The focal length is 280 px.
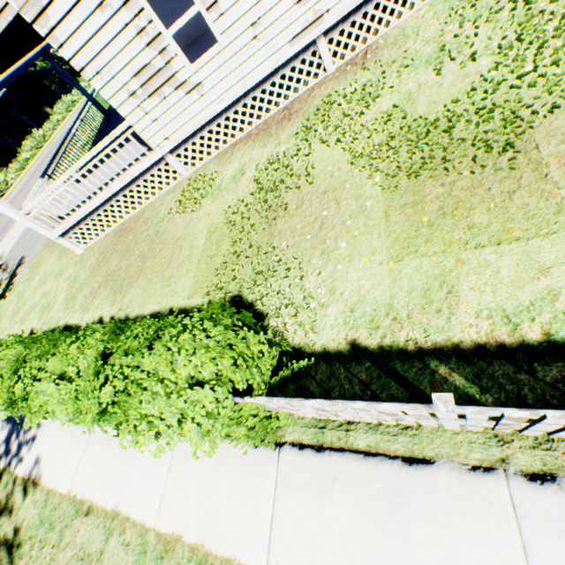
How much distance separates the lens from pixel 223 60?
6.79 metres

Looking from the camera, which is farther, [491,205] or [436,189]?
[436,189]

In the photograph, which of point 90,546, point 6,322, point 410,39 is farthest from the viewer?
point 6,322

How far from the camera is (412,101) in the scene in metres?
5.35

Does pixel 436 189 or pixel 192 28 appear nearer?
pixel 436 189

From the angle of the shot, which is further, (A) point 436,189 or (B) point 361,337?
(A) point 436,189

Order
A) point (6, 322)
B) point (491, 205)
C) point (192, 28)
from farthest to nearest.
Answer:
point (192, 28) > point (6, 322) > point (491, 205)

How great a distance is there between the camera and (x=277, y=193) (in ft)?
19.6

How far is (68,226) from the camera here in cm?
922

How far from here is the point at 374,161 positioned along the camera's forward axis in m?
5.08

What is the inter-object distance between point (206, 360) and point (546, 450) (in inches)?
115

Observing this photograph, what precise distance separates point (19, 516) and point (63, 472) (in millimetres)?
1111

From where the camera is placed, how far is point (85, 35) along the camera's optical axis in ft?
19.7

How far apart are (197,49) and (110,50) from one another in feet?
26.5

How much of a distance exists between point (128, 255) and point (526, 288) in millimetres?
8843

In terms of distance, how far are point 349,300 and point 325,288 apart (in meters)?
0.45

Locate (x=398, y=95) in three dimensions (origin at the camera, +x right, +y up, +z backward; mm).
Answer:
(2315, 3723, -5633)

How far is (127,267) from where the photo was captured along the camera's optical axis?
788 centimetres

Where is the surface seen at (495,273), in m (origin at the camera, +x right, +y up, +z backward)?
(2.46, 0.11, -3.26)

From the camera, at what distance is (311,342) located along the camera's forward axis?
400cm

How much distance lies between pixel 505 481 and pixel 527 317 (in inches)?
61.5

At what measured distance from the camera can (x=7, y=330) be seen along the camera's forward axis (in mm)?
10195

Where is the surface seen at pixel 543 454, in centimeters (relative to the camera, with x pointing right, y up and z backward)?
(216, -142, -234)
